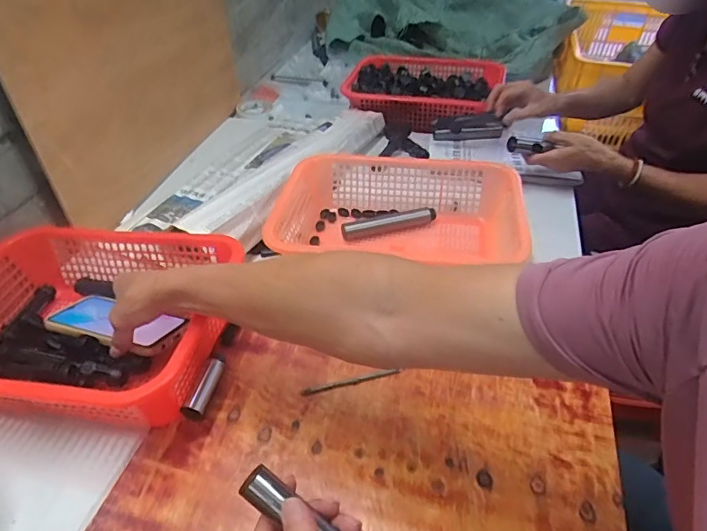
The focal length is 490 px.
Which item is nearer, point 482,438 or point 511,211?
point 482,438

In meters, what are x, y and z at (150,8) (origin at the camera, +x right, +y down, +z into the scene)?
(-0.345, -0.435, 0.835)

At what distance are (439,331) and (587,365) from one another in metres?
0.092

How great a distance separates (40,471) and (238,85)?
0.916 m

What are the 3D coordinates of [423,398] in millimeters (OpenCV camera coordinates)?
(75, 143, 530)

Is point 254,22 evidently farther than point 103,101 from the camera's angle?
Yes

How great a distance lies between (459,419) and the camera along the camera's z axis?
50.6 centimetres

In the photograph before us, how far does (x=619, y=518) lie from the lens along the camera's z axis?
42.9 cm

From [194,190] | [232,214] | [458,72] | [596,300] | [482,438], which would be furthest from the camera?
[458,72]

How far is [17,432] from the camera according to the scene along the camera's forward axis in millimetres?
525

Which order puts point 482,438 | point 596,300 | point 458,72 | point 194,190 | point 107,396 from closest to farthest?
point 596,300
point 107,396
point 482,438
point 194,190
point 458,72

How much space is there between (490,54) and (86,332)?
1.192m

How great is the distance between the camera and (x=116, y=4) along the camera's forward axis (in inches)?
29.70

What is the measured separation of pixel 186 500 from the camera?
1.488 ft

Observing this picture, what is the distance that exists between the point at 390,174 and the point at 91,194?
46.2cm

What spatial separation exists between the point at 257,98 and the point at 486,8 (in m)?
0.761

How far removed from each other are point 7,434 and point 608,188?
1028 millimetres

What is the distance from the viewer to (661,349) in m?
0.261

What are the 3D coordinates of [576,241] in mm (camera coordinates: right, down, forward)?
(391, -43, 862)

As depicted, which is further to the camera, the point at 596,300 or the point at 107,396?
the point at 107,396

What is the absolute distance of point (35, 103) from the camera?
2.067 feet

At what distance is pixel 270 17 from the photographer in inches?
49.89

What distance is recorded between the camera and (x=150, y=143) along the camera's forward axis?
34.48 inches
